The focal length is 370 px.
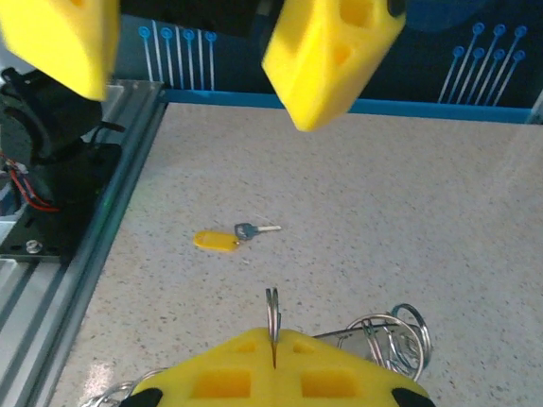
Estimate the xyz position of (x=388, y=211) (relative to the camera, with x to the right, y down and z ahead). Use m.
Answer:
(0.143, 0.011, 0.453)

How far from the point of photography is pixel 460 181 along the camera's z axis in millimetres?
512

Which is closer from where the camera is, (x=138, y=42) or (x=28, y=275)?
(x=28, y=275)

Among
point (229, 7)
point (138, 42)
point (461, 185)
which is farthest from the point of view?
point (138, 42)

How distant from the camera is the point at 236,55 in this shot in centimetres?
64.7

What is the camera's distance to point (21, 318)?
31.5cm

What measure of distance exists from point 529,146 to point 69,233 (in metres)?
0.674

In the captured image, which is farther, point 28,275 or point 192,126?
point 192,126

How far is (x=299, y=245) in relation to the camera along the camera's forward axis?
1.317ft

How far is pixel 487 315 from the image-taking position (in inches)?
13.82

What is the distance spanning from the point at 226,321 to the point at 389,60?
0.551 m

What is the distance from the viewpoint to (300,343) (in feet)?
0.265

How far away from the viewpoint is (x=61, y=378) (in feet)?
0.921

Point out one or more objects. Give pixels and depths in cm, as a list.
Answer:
- yellow key (218,239): 39.6 cm

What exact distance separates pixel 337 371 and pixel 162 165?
1.495 ft

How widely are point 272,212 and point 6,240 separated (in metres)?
0.278

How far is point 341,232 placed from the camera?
0.421 meters

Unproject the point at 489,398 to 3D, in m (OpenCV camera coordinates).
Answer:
(0.176, 0.158, 0.292)
